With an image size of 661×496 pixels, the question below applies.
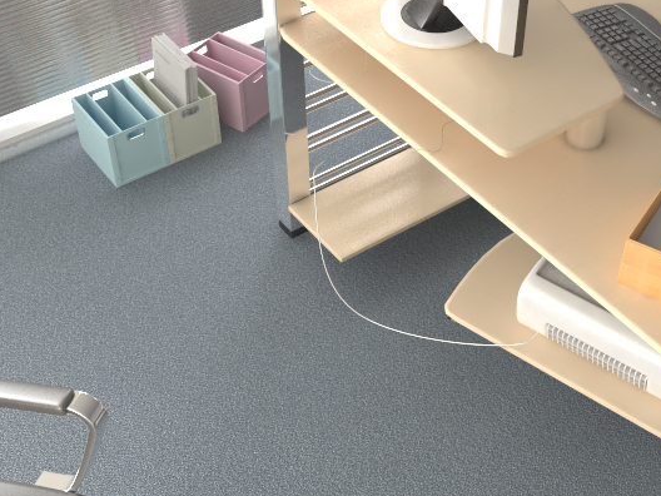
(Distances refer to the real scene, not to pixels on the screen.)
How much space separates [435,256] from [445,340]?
1.04 ft

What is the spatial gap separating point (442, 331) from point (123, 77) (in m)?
1.49

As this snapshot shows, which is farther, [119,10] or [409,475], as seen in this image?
[119,10]

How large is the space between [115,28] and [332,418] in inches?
61.4

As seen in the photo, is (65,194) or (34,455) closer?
(34,455)

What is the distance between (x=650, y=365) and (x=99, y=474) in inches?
51.6

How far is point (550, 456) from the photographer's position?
269cm

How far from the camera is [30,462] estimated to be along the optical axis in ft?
8.94

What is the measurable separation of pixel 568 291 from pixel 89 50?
6.11 feet

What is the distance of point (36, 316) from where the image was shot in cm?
307

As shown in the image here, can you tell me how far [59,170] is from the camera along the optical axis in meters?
3.50

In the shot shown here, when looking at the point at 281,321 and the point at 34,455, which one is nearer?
the point at 34,455

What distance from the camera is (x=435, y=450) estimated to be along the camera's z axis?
2714mm

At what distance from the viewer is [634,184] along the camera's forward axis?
2291mm

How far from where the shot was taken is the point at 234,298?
10.1 ft

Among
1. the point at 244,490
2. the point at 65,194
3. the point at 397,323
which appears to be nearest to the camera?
the point at 244,490

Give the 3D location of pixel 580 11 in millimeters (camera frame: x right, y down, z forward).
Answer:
(624, -590, 2729)

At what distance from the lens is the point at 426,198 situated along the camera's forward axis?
316 cm

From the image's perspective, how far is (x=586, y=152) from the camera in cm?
237

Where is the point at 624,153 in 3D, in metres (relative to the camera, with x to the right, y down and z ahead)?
(0.63, -0.20, 2.36)

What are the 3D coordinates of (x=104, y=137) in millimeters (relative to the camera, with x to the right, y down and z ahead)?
(-664, -328, 3311)

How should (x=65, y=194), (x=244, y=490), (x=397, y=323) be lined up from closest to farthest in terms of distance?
1. (x=244, y=490)
2. (x=397, y=323)
3. (x=65, y=194)

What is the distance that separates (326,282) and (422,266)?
280 millimetres
